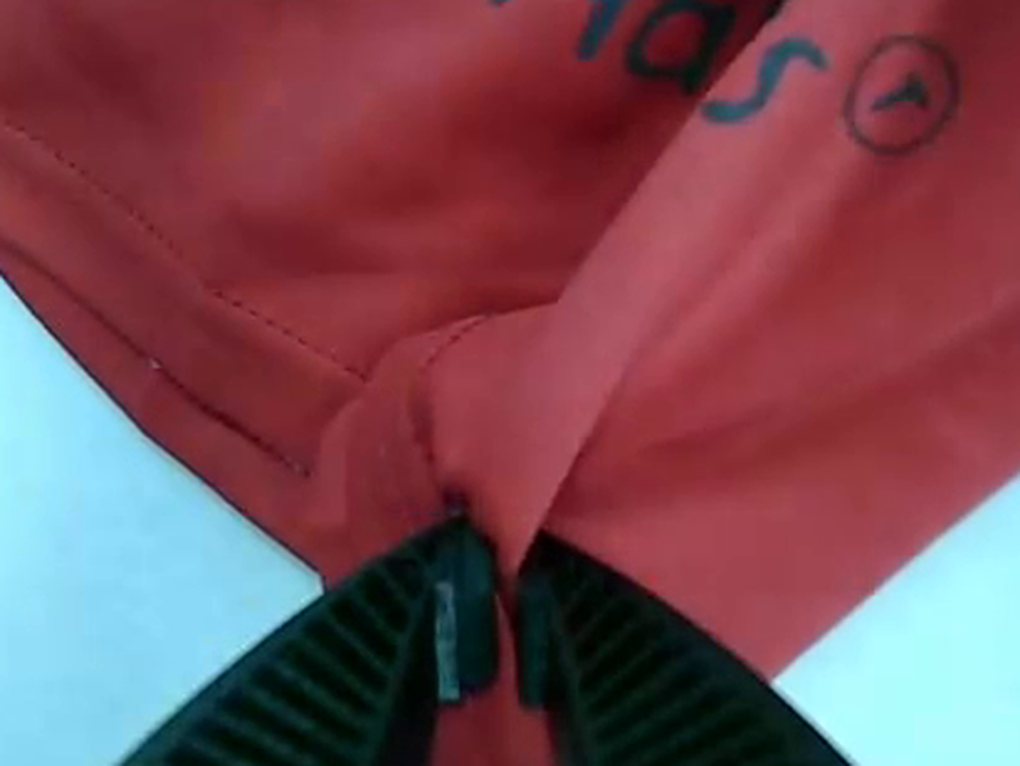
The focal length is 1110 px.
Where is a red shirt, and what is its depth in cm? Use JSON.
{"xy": [211, 124], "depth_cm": 16.7}
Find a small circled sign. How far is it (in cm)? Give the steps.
Pixel: (905, 95)
Edge pixels: (870, 147), (932, 43)
Size in pixels = sqrt((932 - 870)^2 + (147 - 43)^2) = 121 px
True size: about 1.4 cm
Depth = focal length * true size / size in pixels = 1110 * 1.4 / 121 = 12.8 cm
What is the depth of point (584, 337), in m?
0.135
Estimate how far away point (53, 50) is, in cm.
17.2
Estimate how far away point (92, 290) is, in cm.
18.2
